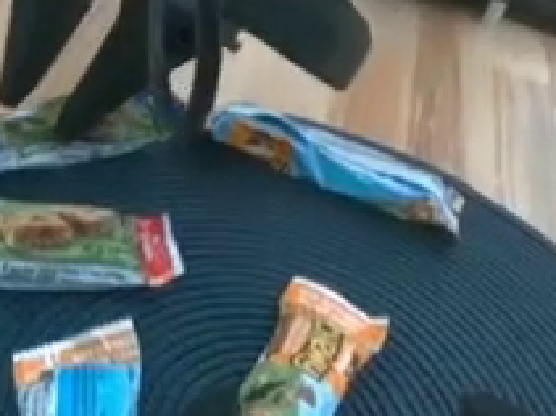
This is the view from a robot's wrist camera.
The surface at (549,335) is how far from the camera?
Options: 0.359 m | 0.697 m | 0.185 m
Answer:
0.359 m
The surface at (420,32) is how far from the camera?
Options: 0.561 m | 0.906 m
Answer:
0.561 m
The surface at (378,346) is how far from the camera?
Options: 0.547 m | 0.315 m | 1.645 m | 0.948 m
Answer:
0.315 m
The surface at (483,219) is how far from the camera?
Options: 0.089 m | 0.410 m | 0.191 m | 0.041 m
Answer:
0.410 m
